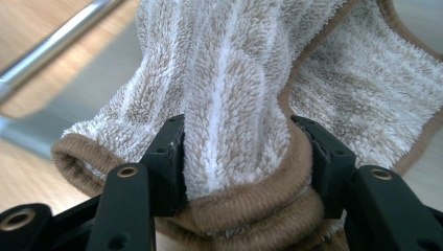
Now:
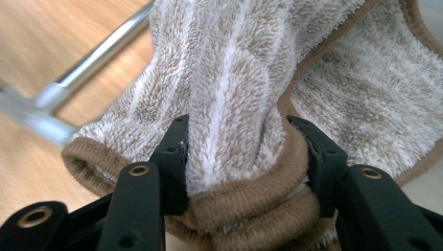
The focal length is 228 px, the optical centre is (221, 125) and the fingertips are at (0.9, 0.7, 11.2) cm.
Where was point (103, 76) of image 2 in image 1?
[47, 71]
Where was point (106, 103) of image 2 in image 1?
[49, 97]
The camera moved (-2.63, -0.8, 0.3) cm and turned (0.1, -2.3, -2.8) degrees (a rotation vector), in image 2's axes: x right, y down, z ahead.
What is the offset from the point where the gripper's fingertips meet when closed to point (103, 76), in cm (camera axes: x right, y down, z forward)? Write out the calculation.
Match in image 1: (47, 71)
Lens distortion: small
With the camera's turn undone = (47, 71) rotated by (-0.1, 2.3, 2.8) degrees = (64, 65)
Disparity in x = 64 − 103 = -39 px
Pixels from centre = 64 − 221 = -157 px
Depth = (focal length × move right − pixels from centre × move ahead) ÷ disparity = (228 × (-2.63) − (-157) × 0.3) ÷ (-39) = (-599.64 − (-47.1)) ÷ (-39) = -552.54 ÷ (-39) = 14.2 cm
Right of the camera = (x − centre x) × depth ÷ focal length = (103 − 221) × 14.2 ÷ 228 = -7.3 cm
Down from the camera = (y − centre y) × depth ÷ focal length = (76 − 125) × 14.2 ÷ 228 = -3.1 cm
From the fingertips = (right, down, depth) − fingertips = (-7.3, -3.1, 14.2) − (0.9, 0.7, 11.2) = (-8.2, -3.8, 3.0) cm
Would the fingertips close on that exact spot? no
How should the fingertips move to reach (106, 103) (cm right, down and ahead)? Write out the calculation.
Match in image 1: (49, 97)
Lens distortion: small
With the camera's turn undone = (49, 97) rotated by (-0.1, 2.3, 2.8) degrees = (64, 90)
Disparity in x = 64 − 106 = -42 px
Pixels from centre = 64 − 221 = -157 px
Depth = (focal length × move right − pixels from centre × move ahead) ÷ disparity = (228 × (-2.63) − (-157) × 0.3) ÷ (-42) = (-599.64 − (-47.1)) ÷ (-42) = -552.54 ÷ (-42) = 13.2 cm
Right of the camera = (x − centre x) × depth ÷ focal length = (106 − 221) × 13.2 ÷ 228 = -6.7 cm
Down from the camera = (y − centre y) × depth ÷ focal length = (103 − 125) × 13.2 ÷ 228 = -1.3 cm
From the fingertips = (right, down, depth) − fingertips = (-6.7, -1.3, 13.2) − (0.9, 0.7, 11.2) = (-7.6, -2.0, 2.0) cm
Would the fingertips close on that exact spot? no
